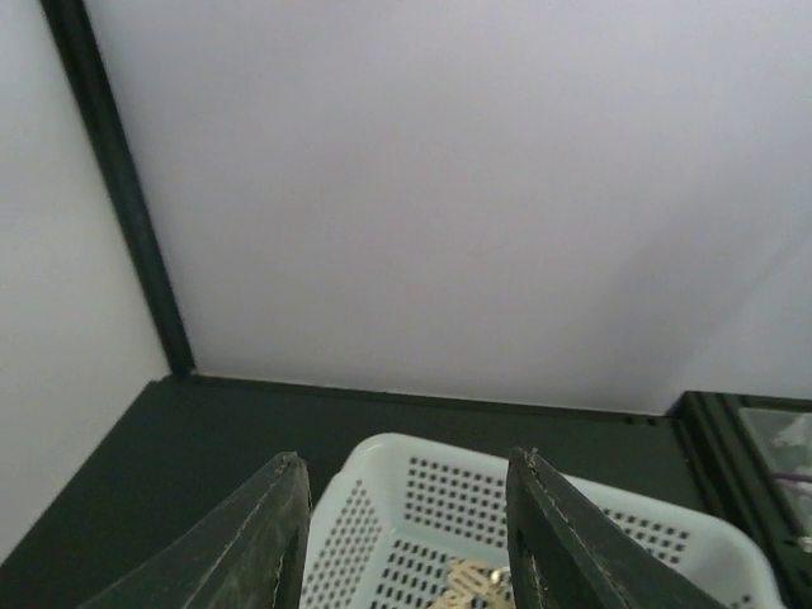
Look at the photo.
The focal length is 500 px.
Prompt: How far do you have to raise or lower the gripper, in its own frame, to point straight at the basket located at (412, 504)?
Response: Down by 32 centimetres.

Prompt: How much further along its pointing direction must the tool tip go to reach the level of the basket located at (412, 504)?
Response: 29 centimetres.

